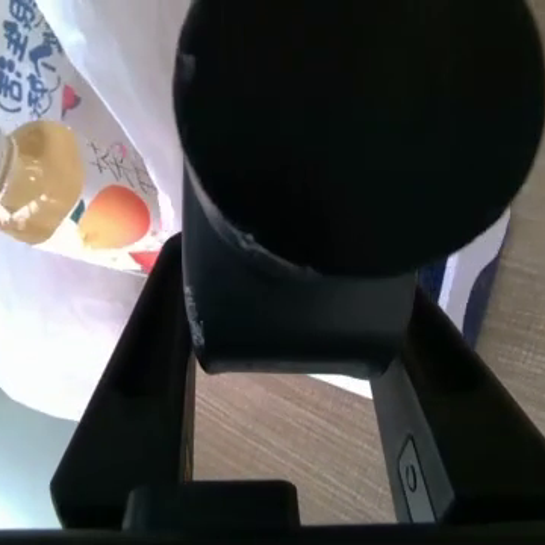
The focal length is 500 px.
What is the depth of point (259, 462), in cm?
29.9
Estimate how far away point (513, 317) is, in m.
0.232
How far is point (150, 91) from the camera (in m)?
0.250
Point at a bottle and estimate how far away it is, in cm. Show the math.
Position in the image: (68, 194)
Edge pixels: (29, 244), (67, 128)
Apparent size = √((67 − 29)² + (244 − 128)²) = 122 px
Physical size ≈ 6.4 cm
Distance from the camera = focal length × physical size / apparent size = 500 × 6.4 / 122 = 26.2 cm
